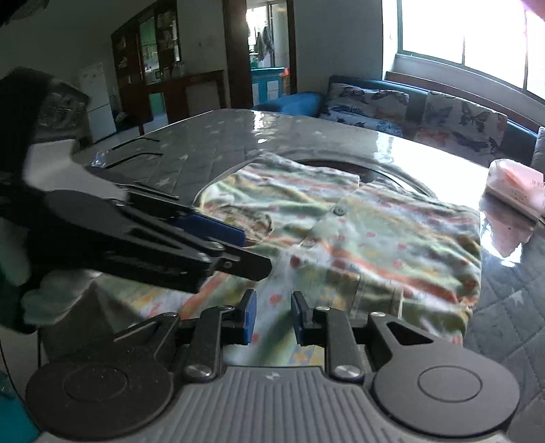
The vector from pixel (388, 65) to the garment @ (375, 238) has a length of 2.21 meters.
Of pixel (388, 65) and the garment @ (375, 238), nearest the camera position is the garment @ (375, 238).
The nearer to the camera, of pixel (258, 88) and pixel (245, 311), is pixel (245, 311).
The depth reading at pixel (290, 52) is 1.83 meters.
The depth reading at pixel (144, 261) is 0.10 meters.
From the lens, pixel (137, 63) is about 3.23 meters away.
